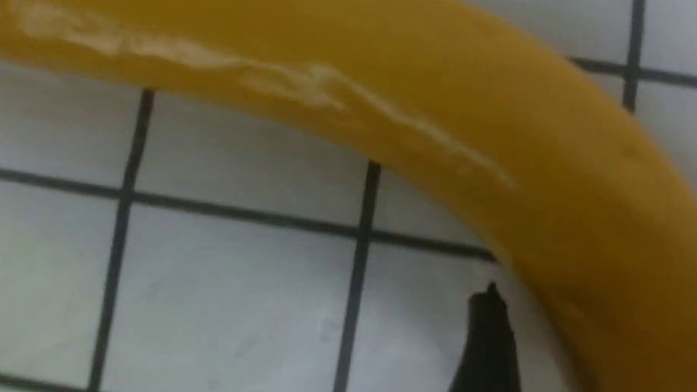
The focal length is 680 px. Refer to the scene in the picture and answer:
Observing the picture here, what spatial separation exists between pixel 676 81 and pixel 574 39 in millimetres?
25

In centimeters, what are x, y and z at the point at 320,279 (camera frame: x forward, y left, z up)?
(16.1, 0.6, -2.0)

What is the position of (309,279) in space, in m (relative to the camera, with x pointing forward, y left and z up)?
(0.161, 0.009, -0.019)

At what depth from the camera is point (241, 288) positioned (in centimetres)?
16.2

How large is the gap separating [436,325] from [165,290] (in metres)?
0.063

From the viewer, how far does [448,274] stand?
0.159 metres

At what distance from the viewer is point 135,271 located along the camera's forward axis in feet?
0.540

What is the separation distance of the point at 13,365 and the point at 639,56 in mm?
161

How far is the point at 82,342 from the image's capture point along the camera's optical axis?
0.165 metres

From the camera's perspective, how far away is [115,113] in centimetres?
16.8

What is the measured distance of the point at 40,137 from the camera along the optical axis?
0.169m

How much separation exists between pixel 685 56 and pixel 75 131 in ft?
0.469

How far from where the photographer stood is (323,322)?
0.160m

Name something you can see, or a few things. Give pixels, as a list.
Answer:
- banana [376,99]

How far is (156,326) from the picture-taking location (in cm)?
16.3
